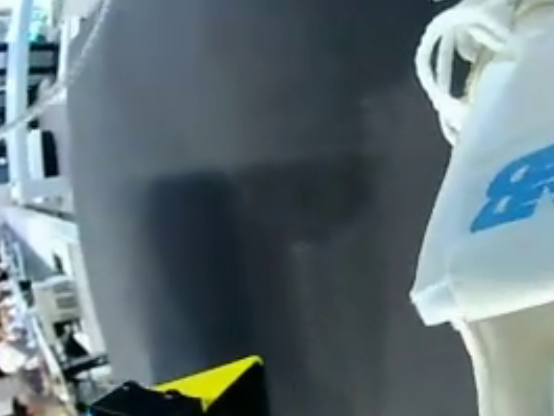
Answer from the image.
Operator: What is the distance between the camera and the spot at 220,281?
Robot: 43.6 cm
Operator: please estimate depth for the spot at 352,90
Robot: 27.0 cm
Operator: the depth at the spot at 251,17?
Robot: 34.0 cm
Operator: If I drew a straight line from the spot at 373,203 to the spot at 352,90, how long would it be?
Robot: 7.2 cm
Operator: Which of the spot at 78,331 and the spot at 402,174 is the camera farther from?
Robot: the spot at 78,331
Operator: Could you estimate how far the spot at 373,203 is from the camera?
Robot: 27.1 cm
